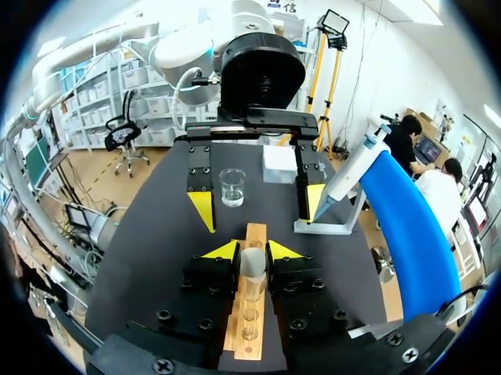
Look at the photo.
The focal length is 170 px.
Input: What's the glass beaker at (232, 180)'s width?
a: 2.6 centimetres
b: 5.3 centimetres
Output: b: 5.3 centimetres
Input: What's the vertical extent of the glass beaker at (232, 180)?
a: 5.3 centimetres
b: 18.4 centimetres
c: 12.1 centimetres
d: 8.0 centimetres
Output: d: 8.0 centimetres
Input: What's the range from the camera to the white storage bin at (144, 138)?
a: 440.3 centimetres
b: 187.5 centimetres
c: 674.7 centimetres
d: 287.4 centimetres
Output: b: 187.5 centimetres
